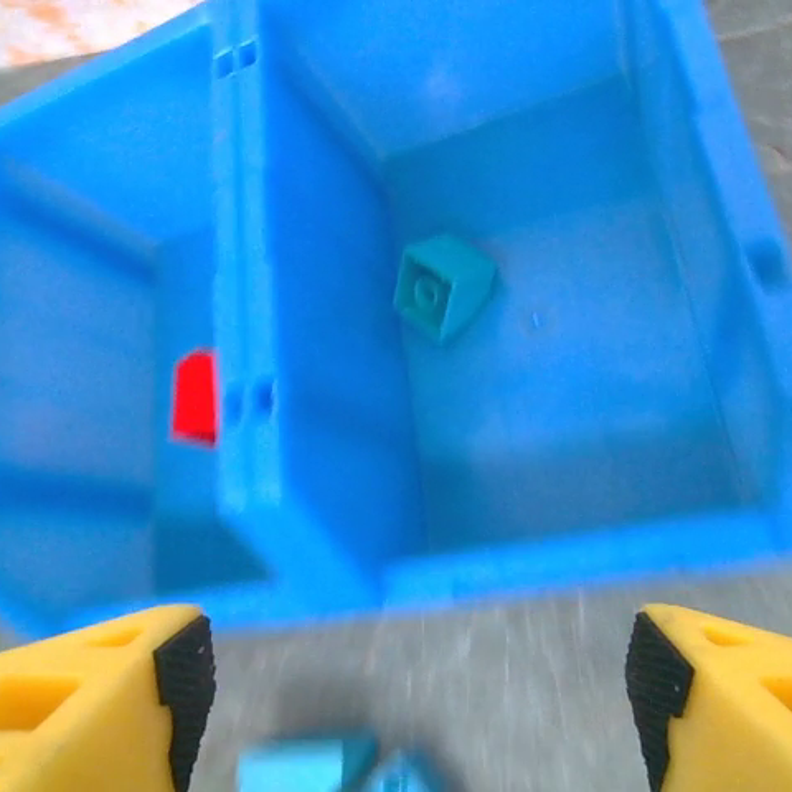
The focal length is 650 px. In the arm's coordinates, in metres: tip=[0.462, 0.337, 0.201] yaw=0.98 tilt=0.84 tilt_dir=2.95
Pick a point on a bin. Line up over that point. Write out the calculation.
Bin: pixel (741, 279)
Where the gripper would land: (600, 605)
Gap right in the image: about 0.056 m
Gap up in the image: about 0.081 m
Image right, in the arm's axes = (cos(yaw), sin(yaw)) = (cos(0.98), sin(0.98)) = (0.557, 0.830)
Image up, in the arm's axes = (-sin(yaw), cos(yaw)) = (-0.830, 0.557)
Move = gap right * image right + gap up * image up = 0.056 * (0.557, 0.830) + 0.081 * (-0.830, 0.557) = (-0.036, 0.092) m
Target = tip + move = (0.462, 0.337) + (-0.036, 0.092) = (0.426, 0.429) m
Distance to move = sqrt((-0.036)^2 + 0.092^2) = 0.099 m
Lined up before the move (within 0.02 m)? 0.099 >= 0.02, so no
